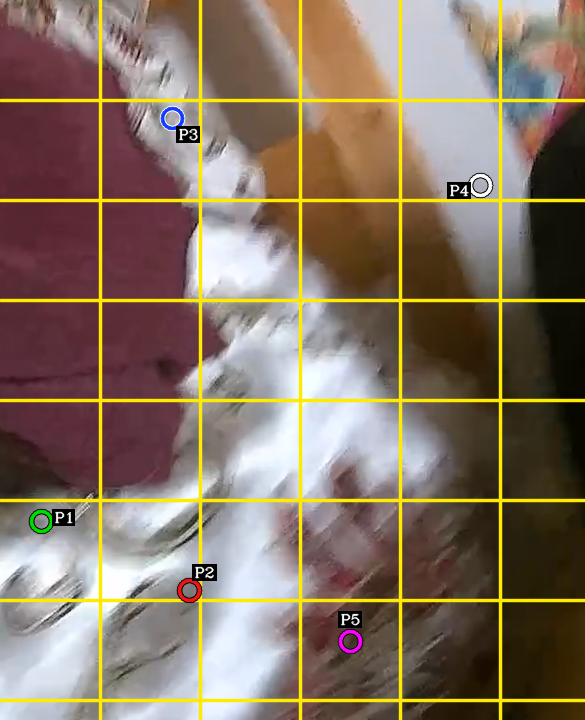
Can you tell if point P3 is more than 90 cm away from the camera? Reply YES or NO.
NO
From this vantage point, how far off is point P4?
54.4 cm
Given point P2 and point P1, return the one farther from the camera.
point P2
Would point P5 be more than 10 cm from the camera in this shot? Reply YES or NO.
YES
